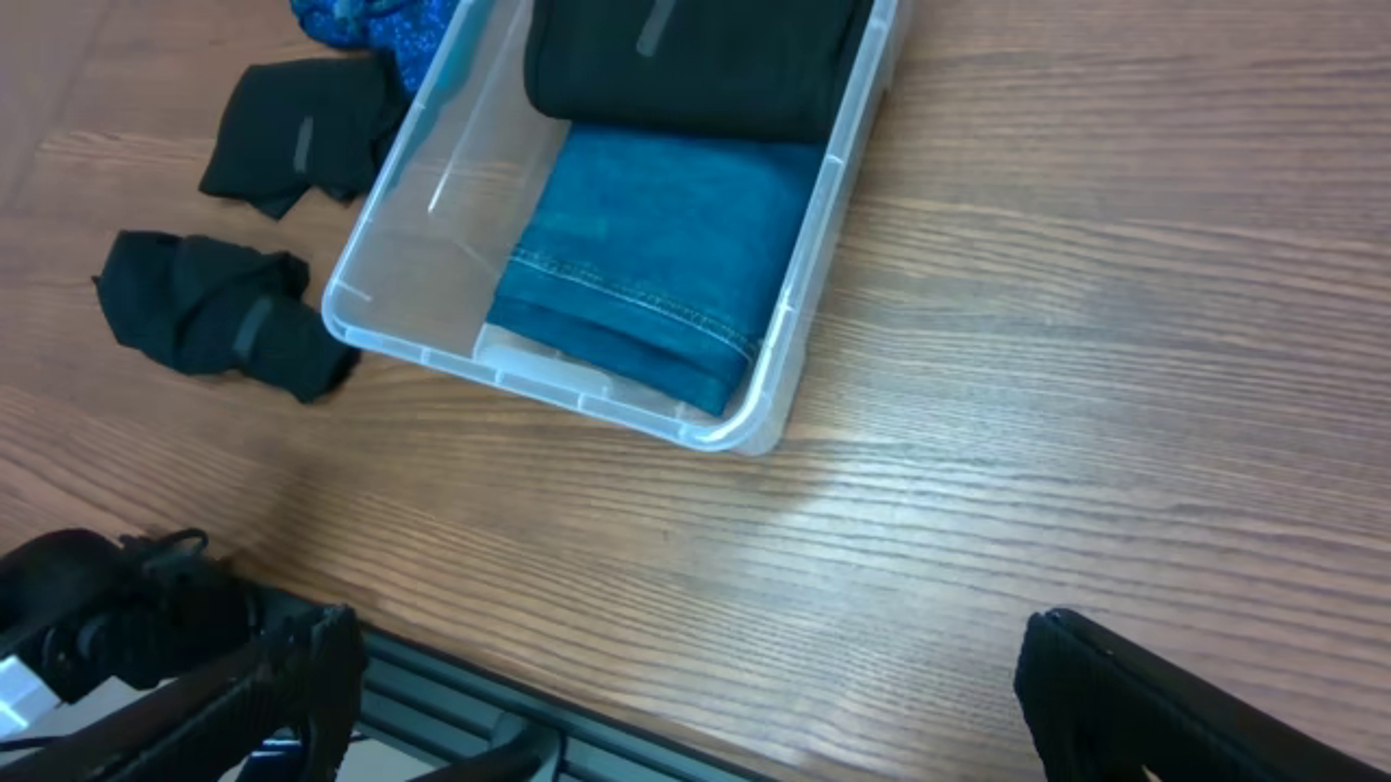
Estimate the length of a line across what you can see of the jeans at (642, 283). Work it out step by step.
Physical span ≈ 15.8 cm
Edges: (607, 368), (703, 140)
Span in pixels = √((703 - 607)² + (368 - 140)²) = 247 px
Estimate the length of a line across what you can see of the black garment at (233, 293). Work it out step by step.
Physical span ≈ 10.4 cm
Edges: (215, 371), (244, 249)
Span in pixels = √((244 - 215)² + (371 - 249)²) = 125 px
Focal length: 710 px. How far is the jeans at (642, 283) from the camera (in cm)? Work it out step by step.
Distance = focal length · physical span / span in pixels = 710 · 15.8 / 247 = 45.4 cm
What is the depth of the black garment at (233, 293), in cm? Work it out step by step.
Distance = focal length · physical span / span in pixels = 710 · 10.4 / 125 = 59.1 cm
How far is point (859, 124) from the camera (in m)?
0.367
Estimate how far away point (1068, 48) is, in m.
0.466
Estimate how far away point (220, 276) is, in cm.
56.9
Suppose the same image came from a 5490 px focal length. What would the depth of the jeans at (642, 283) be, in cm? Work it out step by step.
Distance = focal length · physical span / span in pixels = 5490 · 15.8 / 247 = 351.2 cm
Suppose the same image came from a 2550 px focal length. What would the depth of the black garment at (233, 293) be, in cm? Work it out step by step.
Distance = focal length · physical span / span in pixels = 2550 · 10.4 / 125 = 212.2 cm
